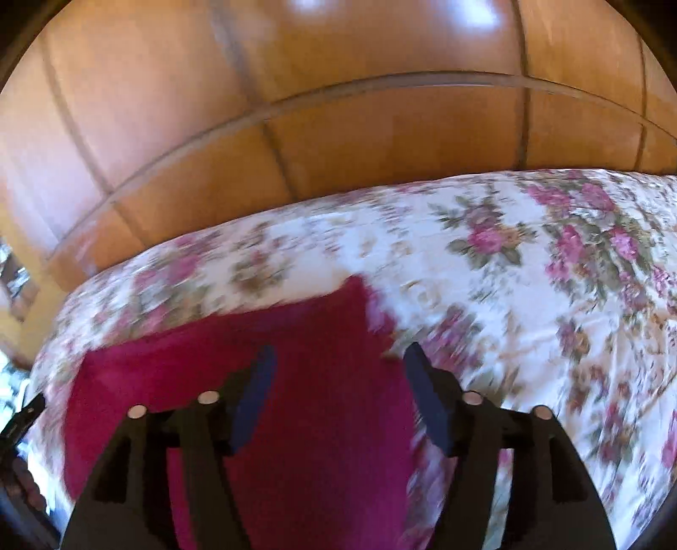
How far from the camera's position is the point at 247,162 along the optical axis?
0.36m

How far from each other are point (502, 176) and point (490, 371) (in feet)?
0.87

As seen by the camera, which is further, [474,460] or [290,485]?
[290,485]

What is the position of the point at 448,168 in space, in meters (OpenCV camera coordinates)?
(0.169, -0.175, 0.348)

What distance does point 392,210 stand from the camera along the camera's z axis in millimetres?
277

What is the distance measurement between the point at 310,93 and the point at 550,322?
36.8 cm

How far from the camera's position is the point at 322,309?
21.7 centimetres

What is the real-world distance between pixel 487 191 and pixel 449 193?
50 millimetres

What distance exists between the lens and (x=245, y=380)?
0.09m

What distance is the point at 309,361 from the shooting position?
0.617 feet

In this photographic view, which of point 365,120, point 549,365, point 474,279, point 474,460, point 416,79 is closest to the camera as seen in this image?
point 474,460

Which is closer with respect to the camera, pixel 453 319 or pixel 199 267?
pixel 453 319

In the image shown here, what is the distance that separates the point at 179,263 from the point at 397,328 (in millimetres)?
321

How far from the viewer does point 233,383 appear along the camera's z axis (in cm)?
8.2

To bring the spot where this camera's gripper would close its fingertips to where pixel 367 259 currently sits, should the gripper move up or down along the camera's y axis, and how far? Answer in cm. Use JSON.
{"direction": "up", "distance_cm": 5.8}

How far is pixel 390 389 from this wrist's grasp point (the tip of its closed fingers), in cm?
6.1

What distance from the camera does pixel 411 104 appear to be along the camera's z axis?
0.917 feet

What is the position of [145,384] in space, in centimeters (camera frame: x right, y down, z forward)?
(-19.2, 10.2, 19.3)

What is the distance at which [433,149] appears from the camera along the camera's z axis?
1.074ft

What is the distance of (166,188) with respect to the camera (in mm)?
382

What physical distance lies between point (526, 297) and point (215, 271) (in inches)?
13.09

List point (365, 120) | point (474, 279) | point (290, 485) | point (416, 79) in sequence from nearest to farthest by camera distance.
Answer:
1. point (290, 485)
2. point (474, 279)
3. point (416, 79)
4. point (365, 120)

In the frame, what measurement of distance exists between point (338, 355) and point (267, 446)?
0.275 ft

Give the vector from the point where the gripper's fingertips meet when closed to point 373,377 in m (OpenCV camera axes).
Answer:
(0.024, 0.029, 0.043)

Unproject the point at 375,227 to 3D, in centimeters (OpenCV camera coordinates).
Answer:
(3.9, -5.7, 26.5)

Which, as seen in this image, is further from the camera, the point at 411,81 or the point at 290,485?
the point at 411,81

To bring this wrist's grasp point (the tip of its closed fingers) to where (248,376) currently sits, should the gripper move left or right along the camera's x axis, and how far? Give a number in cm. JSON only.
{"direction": "left", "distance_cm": 3.4}
